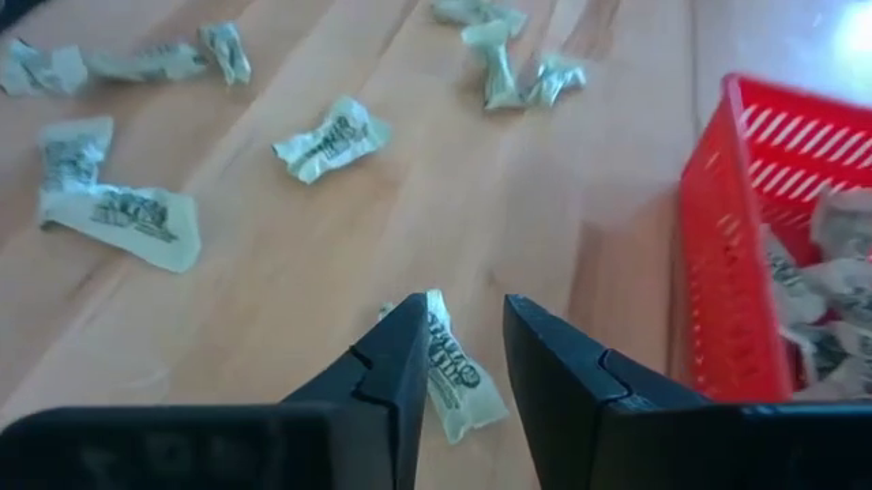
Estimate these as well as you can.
(1) how far r the fingers from the shallow square red plastic bin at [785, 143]
(in centimetres)
Solution: 19.4 cm.
